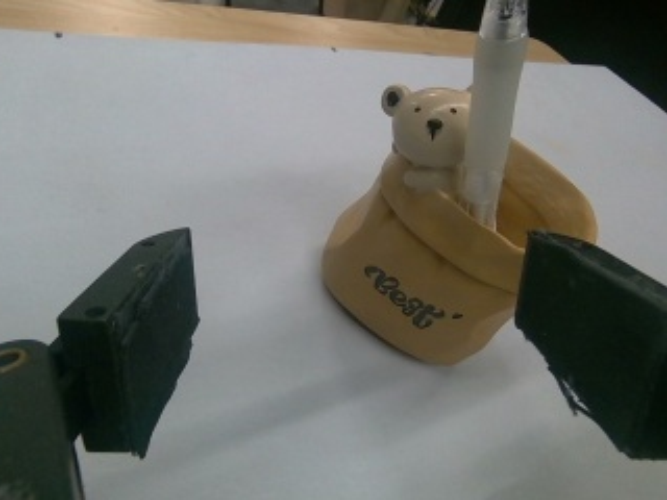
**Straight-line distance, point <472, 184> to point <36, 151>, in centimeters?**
19.6

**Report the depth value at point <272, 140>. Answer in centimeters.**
26.8

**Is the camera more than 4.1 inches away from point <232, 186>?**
yes

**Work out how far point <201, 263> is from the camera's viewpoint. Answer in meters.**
0.195

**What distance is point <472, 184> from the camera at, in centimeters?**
14.0

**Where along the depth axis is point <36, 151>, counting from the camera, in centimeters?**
20.6

